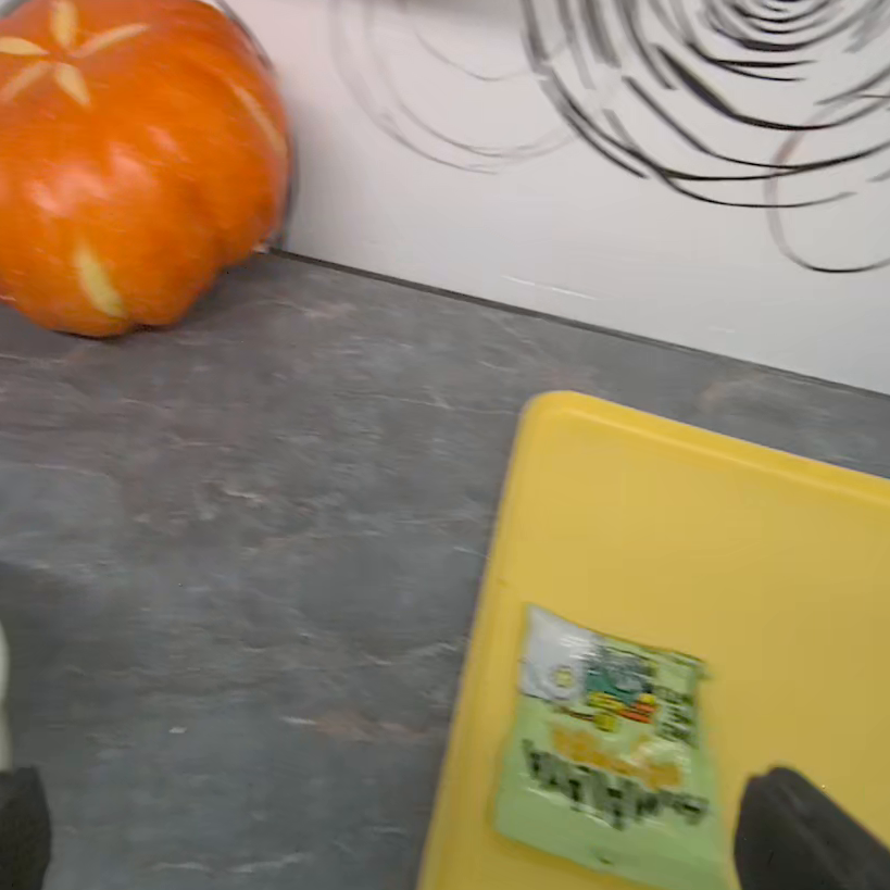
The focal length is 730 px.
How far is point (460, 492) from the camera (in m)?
0.413
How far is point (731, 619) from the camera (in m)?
0.363
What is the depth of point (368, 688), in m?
0.322
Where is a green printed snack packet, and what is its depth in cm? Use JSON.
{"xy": [612, 746], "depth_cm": 30.7}
